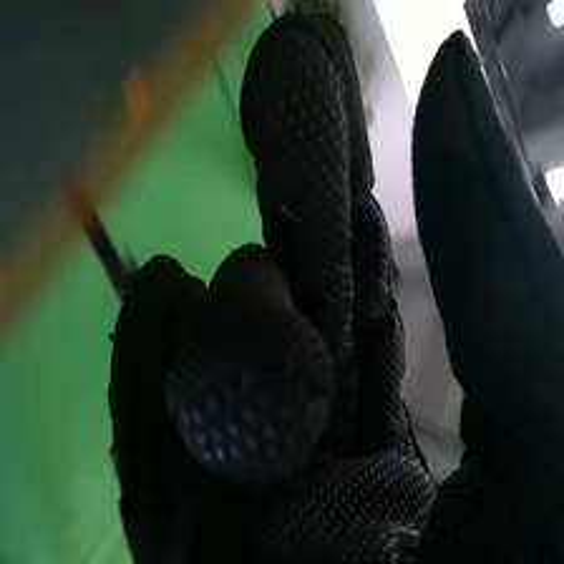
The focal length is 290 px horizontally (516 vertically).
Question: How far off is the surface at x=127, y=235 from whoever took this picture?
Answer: about 105.3 centimeters

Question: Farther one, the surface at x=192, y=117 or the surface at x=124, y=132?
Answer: the surface at x=192, y=117

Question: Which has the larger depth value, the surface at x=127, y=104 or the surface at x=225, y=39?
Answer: the surface at x=225, y=39

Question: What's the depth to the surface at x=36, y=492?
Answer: about 101.5 centimeters

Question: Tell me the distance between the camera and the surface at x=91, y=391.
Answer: about 107.4 centimeters

